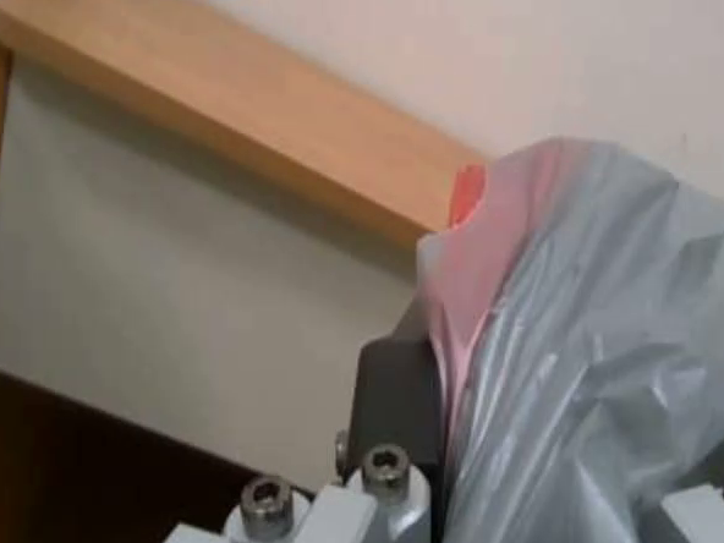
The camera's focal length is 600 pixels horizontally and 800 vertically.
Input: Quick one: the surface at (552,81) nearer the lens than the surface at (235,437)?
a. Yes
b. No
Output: b
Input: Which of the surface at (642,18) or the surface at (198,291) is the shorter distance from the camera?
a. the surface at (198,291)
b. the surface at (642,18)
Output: a
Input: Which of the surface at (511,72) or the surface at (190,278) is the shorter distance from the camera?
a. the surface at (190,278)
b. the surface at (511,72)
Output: a
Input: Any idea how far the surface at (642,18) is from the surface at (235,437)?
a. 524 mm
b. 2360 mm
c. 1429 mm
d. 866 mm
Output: a
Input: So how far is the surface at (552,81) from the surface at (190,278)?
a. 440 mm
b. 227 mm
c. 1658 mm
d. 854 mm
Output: a
